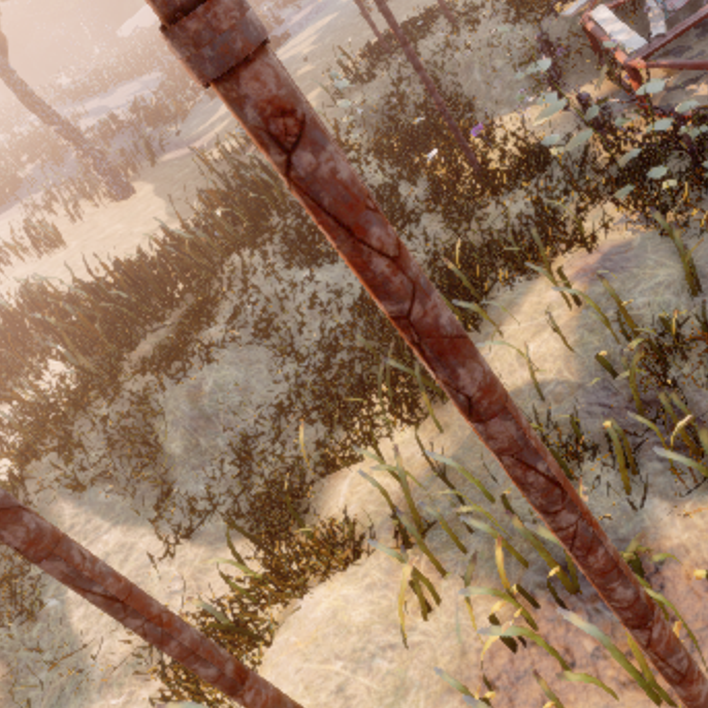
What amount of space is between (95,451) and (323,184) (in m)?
10.9

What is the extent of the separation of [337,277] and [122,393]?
429 centimetres

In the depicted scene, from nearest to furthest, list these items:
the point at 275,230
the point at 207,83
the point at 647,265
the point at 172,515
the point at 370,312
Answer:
the point at 207,83 < the point at 647,265 < the point at 172,515 < the point at 370,312 < the point at 275,230

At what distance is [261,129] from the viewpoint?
4.80 feet

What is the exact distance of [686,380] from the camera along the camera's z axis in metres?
7.18

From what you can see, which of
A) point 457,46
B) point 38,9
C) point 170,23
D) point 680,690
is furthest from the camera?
point 38,9

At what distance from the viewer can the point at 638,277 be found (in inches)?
329

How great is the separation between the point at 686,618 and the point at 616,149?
25.1ft

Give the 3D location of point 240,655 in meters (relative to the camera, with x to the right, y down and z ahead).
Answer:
(-1.24, 3.24, 7.89)

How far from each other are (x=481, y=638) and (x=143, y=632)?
4060 mm

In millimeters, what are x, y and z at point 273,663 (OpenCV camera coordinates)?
(-802, 3034, 7202)

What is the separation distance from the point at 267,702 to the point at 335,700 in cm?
298

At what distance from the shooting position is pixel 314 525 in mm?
8774

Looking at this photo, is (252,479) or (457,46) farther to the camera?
(457,46)

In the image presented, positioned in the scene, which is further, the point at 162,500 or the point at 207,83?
the point at 162,500

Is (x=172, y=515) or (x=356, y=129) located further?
(x=356, y=129)

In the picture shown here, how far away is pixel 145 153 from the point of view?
27002 mm

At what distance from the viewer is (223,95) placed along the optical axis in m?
1.43

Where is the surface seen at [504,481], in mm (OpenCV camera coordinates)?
(1678, 1360, 7606)

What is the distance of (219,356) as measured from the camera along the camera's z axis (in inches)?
460

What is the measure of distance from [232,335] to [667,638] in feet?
32.5

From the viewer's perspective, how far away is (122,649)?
912cm

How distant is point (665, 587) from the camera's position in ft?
19.7
